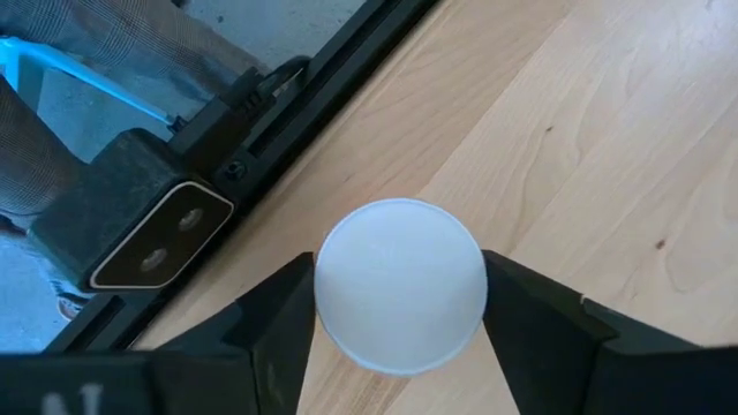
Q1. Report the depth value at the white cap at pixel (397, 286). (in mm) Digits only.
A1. 93

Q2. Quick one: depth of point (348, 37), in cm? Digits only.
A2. 17.8

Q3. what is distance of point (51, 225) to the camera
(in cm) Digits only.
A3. 11.1

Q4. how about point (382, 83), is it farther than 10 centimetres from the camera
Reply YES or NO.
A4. YES.

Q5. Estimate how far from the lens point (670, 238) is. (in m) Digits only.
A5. 0.165

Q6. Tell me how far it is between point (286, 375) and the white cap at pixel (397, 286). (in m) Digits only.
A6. 0.034

